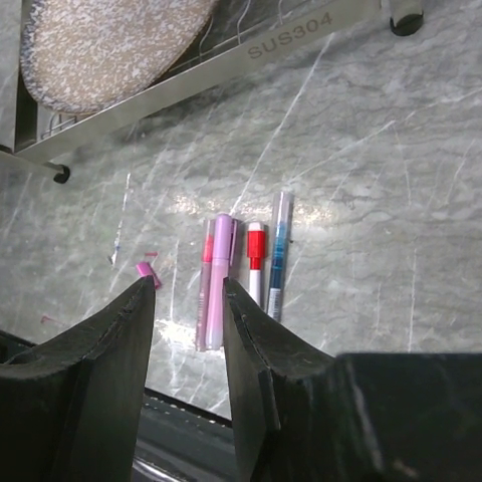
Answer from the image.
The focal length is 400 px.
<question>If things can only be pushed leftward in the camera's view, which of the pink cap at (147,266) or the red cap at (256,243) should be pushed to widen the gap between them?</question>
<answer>the pink cap</answer>
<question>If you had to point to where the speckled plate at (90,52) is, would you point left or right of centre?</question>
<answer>left</answer>
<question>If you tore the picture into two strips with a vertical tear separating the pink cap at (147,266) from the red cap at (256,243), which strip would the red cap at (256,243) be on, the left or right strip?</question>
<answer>right</answer>
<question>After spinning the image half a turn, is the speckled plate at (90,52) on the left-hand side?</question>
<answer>no</answer>
